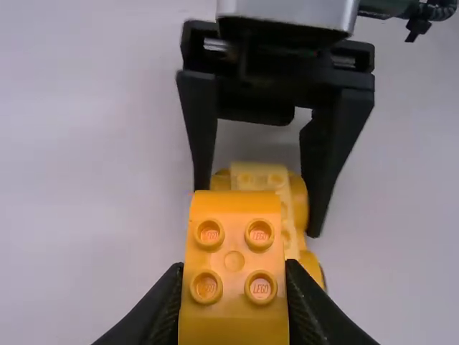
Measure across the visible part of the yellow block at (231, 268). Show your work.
True span ≈ 3.0 cm
Edges: (184, 268), (284, 268)
Span in pixels = 284 - 184 = 100 px
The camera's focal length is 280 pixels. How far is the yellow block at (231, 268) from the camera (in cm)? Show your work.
Distance = focal length · true span / span in pixels = 280 · 3.0 / 100 = 8.4 cm
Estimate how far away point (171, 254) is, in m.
0.171
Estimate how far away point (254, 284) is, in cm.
8.2
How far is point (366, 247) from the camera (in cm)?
17.3
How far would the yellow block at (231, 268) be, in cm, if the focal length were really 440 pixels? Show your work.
Distance = focal length · true span / span in pixels = 440 · 3.0 / 100 = 13.2 cm
